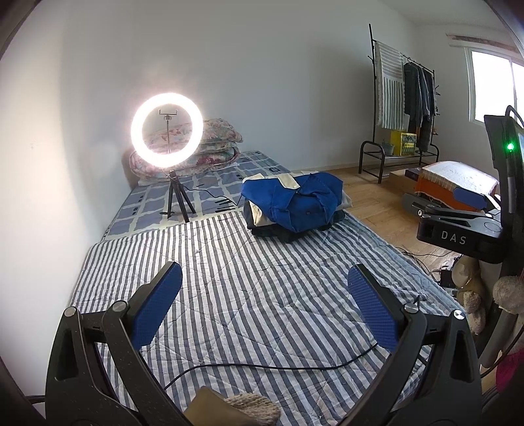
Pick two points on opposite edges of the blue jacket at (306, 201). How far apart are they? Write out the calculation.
Actual size ≈ 26.9 cm
Endpoints: (258, 207), (341, 198)
Apparent size = √((341 - 258)² + (207 - 198)²) = 83 px
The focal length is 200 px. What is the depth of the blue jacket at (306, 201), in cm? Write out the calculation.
Distance from the camera = focal length × actual size / apparent size = 200 × 26.9 / 83 = 64.8 cm
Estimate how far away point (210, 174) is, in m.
1.258
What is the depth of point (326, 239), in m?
0.593
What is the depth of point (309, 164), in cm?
212.9
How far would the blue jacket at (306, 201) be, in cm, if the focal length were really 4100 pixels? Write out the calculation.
Distance from the camera = focal length × actual size / apparent size = 4100 × 26.9 / 83 = 1328.8 cm
